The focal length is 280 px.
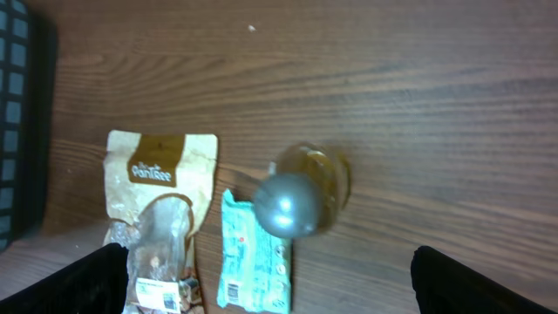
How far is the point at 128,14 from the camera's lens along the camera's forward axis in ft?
1.217

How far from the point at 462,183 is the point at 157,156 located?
12.57 inches

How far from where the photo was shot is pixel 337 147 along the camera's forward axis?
28.3cm

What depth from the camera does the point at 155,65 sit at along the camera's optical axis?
0.355 meters

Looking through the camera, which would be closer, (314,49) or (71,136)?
(314,49)

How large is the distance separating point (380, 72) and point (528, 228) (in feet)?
0.599

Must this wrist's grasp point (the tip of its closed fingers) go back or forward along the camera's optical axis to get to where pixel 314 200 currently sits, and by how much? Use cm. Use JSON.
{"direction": "forward", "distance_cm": 3.4}

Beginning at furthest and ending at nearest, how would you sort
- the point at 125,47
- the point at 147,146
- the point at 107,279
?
the point at 125,47, the point at 147,146, the point at 107,279

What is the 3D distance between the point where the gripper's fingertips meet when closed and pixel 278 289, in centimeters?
20.5

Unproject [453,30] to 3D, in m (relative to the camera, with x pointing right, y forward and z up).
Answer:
(0.161, 0.253, 0.113)

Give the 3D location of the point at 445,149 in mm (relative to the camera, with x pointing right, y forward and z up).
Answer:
(152, 253, 5)

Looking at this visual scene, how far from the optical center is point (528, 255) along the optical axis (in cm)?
23.2

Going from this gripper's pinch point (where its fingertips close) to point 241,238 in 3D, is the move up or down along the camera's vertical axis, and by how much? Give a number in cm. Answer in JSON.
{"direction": "down", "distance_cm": 4.9}

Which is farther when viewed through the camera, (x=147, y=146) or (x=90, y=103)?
(x=90, y=103)

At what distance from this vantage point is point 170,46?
349 mm

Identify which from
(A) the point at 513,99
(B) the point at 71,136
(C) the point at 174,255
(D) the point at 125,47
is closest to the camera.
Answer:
(A) the point at 513,99

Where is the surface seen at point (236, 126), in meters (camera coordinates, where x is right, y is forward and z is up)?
(-0.044, 0.318, 0.033)

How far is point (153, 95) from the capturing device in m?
0.355

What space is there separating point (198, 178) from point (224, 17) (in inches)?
7.42

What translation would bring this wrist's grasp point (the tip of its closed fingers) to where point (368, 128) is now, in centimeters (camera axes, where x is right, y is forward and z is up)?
(9.0, 17.9, 6.1)

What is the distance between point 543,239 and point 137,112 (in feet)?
1.436

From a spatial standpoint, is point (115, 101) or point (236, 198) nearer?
point (236, 198)

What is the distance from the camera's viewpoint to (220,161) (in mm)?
323

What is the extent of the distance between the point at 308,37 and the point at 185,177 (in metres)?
0.203

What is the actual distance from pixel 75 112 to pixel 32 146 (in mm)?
72

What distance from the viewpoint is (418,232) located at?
258mm

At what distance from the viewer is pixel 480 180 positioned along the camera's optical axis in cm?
24.4
